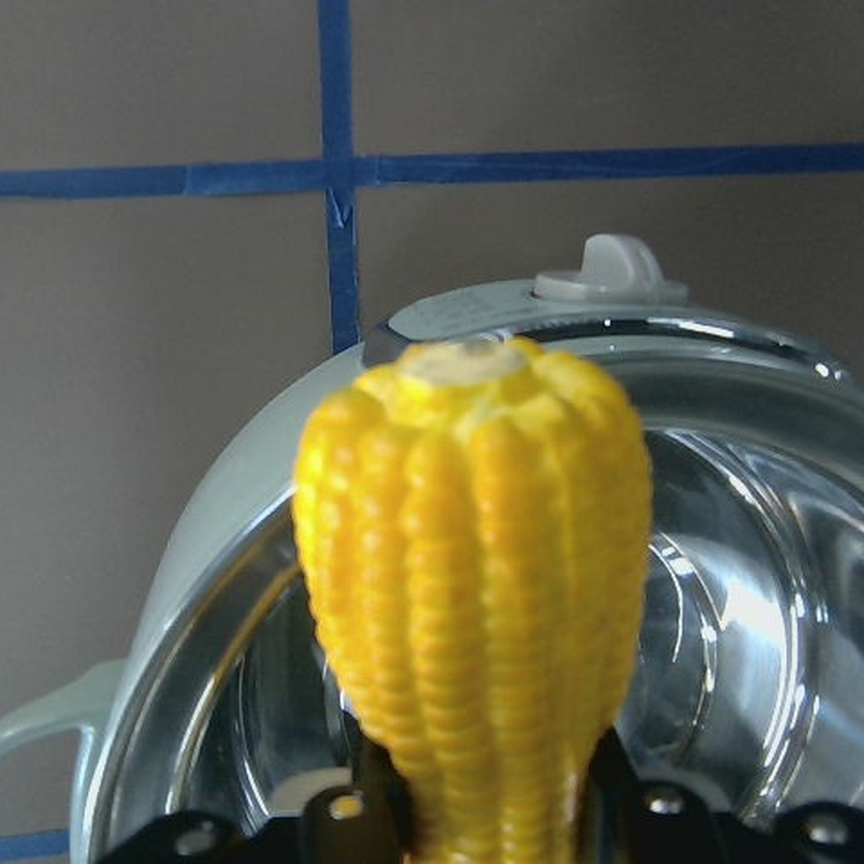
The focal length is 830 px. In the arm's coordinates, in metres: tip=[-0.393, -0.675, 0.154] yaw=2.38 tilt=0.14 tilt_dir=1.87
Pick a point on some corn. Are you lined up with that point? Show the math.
Corn: at (470, 499)
Where the gripper would land: (477, 733)
Gap right in the picture ≈ -0.009 m
Gap up in the picture ≈ 0.058 m
Picture right, in the arm's axes = (cos(yaw), sin(yaw)) = (cos(2.38), sin(2.38)) = (-0.724, 0.690)
Picture up, in the arm's axes = (-sin(yaw), cos(yaw)) = (-0.690, -0.724)
Move = gap right * picture right + gap up * picture up = -0.009 * (-0.724, 0.690) + 0.058 * (-0.690, -0.724) = (-0.034, -0.048) m
New position = tip + move = (-0.393, -0.675) + (-0.034, -0.048) = (-0.427, -0.723) m
Length of the move = sqrt((-0.034)^2 + (-0.048)^2) = 0.059 m
Lined up (within 0.02 m)? 0.059 >= 0.02, so no
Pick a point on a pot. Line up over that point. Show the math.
Pot: at (810, 670)
Where the gripper would land: (477, 733)
Gap right in the picture ≈ 0.124 m
Gap up in the picture ≈ -0.036 m (measured parallel to the ground, though from here the point appears above the landing spot)
Picture right, in the arm's axes = (cos(yaw), sin(yaw)) = (cos(2.38), sin(2.38)) = (-0.724, 0.690)
Picture up, in the arm's axes = (-sin(yaw), cos(yaw)) = (-0.690, -0.724)
Move = gap right * picture right + gap up * picture up = 0.124 * (-0.724, 0.690) + (-0.036) * (-0.690, -0.724) = (-0.065, 0.112) m
New position = tip + move = (-0.393, -0.675) + (-0.065, 0.112) = (-0.458, -0.563) m
Length of the move = sqrt((-0.065)^2 + 0.112^2) = 0.129 m
Already lined up (within 0.02 m)? 0.129 >= 0.02, so no
